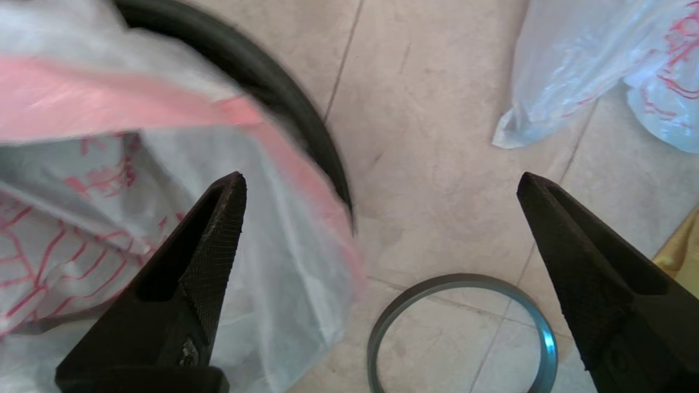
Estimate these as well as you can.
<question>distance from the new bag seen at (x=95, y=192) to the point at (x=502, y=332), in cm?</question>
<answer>49.0</answer>
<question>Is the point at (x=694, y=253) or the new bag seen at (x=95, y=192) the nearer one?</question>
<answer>new bag seen at (x=95, y=192)</answer>
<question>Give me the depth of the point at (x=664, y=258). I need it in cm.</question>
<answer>47.5</answer>
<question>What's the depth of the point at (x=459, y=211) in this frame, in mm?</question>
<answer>473</answer>
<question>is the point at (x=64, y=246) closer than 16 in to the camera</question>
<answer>Yep.</answer>
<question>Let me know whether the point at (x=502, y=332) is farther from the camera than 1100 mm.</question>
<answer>Nope.</answer>
